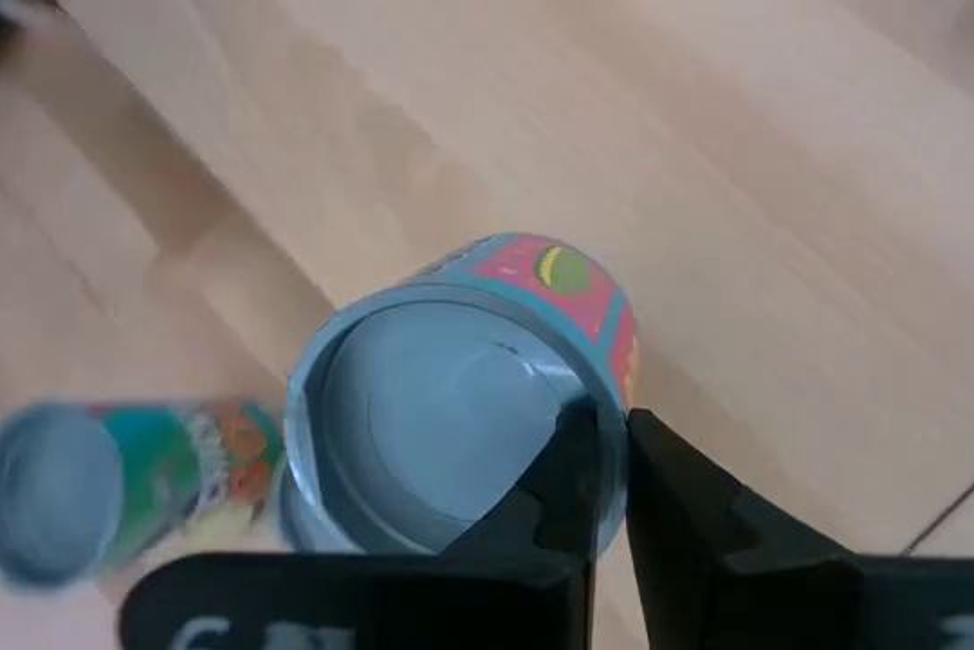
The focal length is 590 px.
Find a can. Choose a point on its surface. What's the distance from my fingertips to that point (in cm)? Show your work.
Where the fingertips would meet: at (606, 432), depth ~ 11.0 cm
Can: at (100, 475), depth ~ 19.5 cm
Forward = object depth - fingertip depth = 19.5 - 11.0 = 8.5 cm
Right of the fingertips ~ -16.3 cm
Down from the fingertips ~ 3.0 cm
Distance = sqrt(forward**2 + right**2 + down**2) = sqrt(8.5**2 + (-16.3)**2 + 3.0**2) = 18.6 cm
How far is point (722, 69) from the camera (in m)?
0.199
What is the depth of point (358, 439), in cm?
11.7
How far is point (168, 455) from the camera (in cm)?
21.2
